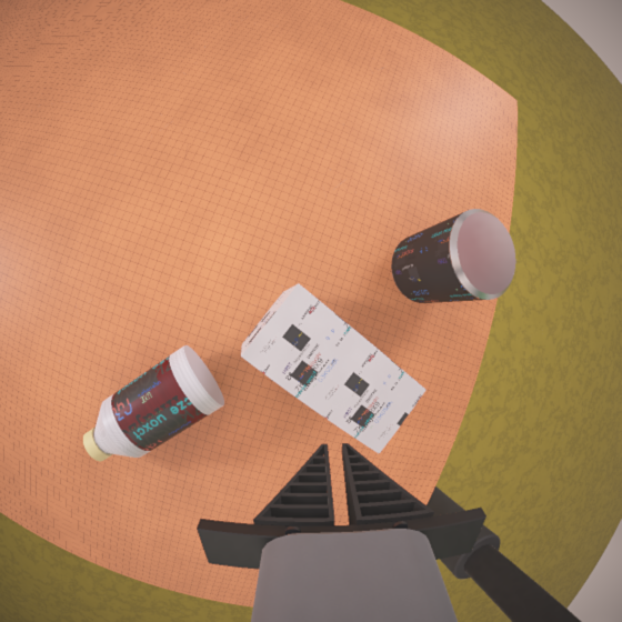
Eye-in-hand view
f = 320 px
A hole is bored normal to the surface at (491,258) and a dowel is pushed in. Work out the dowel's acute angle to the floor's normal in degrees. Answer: 0 degrees
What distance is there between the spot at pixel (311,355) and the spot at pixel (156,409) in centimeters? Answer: 12.7 centimetres
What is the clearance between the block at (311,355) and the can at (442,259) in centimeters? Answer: 7.5 centimetres
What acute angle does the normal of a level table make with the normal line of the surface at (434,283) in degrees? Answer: 90 degrees
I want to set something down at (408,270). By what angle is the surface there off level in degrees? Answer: 90 degrees
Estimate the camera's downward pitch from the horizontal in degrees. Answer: 78 degrees
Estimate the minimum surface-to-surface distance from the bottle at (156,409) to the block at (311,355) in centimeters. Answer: 4.0 centimetres
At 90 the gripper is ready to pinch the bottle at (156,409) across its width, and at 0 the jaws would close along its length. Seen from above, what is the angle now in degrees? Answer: 32 degrees
